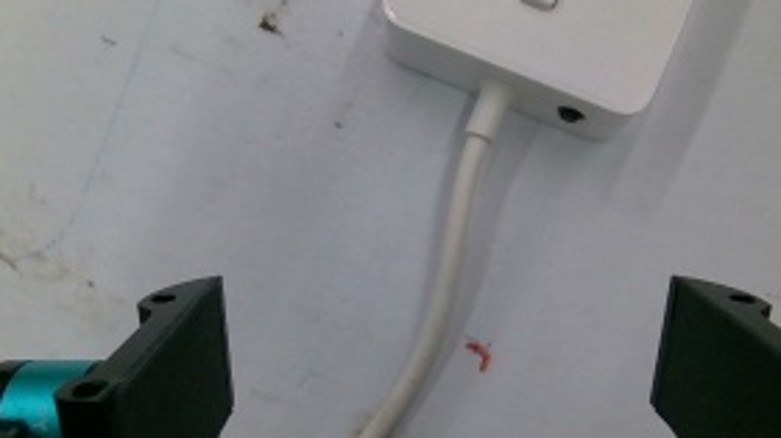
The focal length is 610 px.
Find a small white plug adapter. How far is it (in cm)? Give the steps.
Pixel: (570, 34)
Edge pixels: (394, 55), (668, 55)
Size in pixels = 668 − 394 = 274 px
Real size ≈ 8.3 cm
Depth = focal length × real size / size in pixels = 610 × 8.3 / 274 = 18.5 cm
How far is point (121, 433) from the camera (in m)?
0.071
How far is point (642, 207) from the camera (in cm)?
20.5
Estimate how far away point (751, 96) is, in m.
0.203
